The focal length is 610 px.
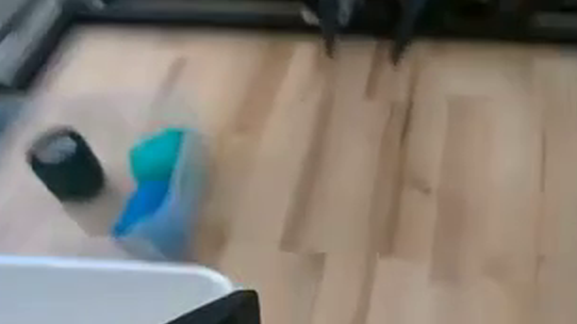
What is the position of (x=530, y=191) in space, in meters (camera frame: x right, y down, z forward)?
(0.210, 0.025, 0.504)

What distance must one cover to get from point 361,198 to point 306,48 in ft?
0.705

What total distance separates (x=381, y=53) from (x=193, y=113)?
204 mm

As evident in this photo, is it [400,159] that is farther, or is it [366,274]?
[400,159]

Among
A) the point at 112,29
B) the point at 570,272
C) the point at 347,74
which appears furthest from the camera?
the point at 112,29

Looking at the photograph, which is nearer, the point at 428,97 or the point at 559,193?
the point at 559,193

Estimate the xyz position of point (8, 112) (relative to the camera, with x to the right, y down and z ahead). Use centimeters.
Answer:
(-27.6, -4.8, 68.9)

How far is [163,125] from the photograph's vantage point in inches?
25.23

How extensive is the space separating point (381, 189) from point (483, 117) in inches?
5.04

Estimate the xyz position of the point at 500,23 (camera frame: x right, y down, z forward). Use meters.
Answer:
(0.220, -0.145, 0.616)

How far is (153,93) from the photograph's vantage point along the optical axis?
2.225 ft

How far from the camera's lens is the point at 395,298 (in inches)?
18.39

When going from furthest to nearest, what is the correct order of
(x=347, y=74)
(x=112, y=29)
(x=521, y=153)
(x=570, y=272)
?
(x=112, y=29)
(x=347, y=74)
(x=521, y=153)
(x=570, y=272)

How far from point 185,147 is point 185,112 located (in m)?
0.110

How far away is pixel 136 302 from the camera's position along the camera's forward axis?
0.284 m

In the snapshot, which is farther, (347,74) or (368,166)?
(347,74)

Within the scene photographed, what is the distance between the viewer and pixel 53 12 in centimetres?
77.8

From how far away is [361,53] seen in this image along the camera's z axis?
0.660 metres

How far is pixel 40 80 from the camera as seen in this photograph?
0.722m

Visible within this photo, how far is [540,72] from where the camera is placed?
23.34 inches

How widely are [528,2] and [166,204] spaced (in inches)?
15.57

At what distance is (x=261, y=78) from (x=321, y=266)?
24.3 centimetres

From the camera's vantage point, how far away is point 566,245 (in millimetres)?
462
